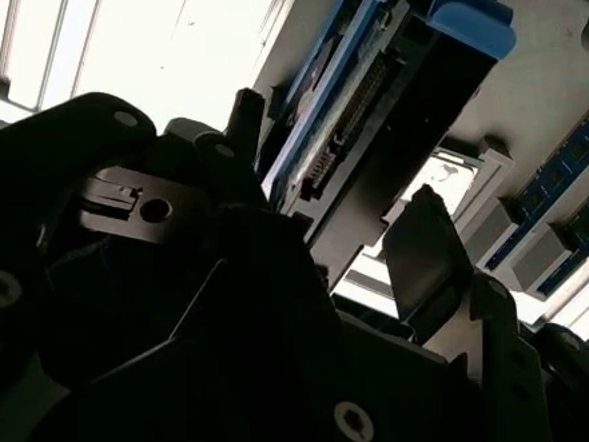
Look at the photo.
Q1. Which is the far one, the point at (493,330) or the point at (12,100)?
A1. The point at (12,100).

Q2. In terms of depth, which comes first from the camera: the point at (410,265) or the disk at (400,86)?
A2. The disk at (400,86).

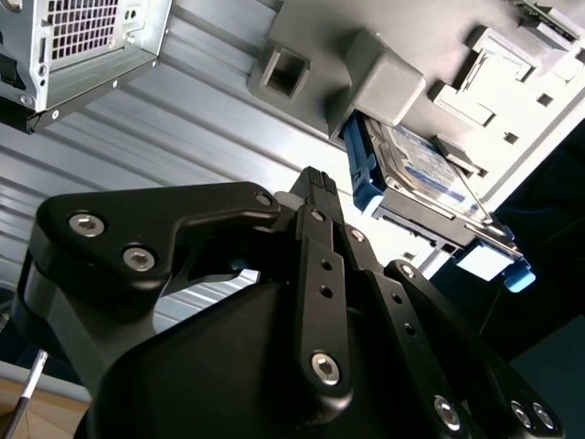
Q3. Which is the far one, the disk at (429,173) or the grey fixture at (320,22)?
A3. The grey fixture.

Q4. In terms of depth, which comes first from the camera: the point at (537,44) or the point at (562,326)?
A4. The point at (537,44).

